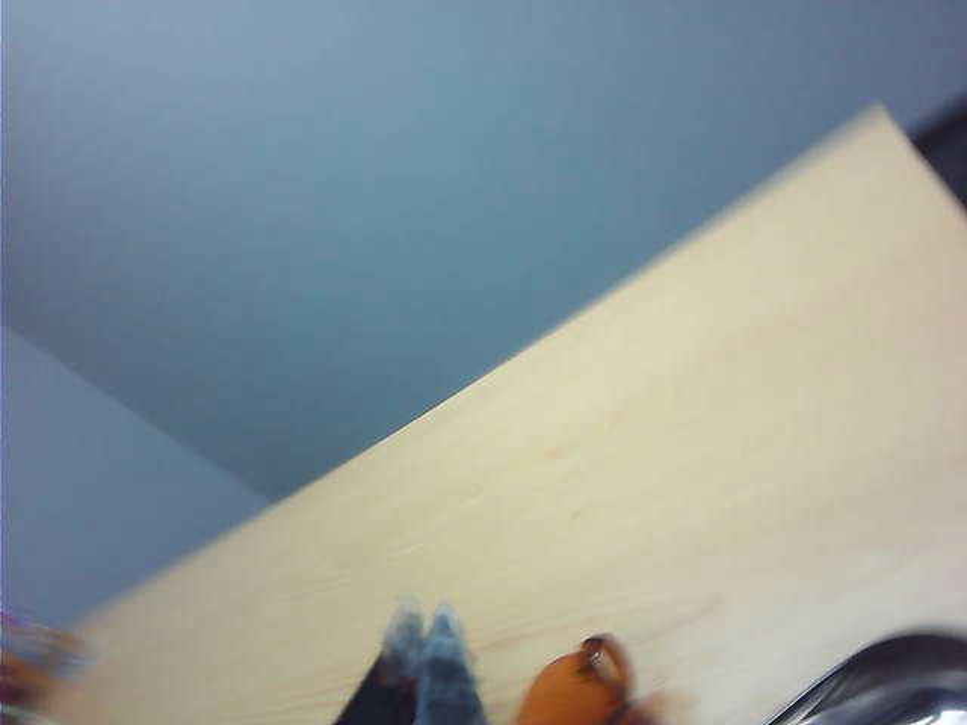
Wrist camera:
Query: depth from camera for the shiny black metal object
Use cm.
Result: 26.6 centimeters.
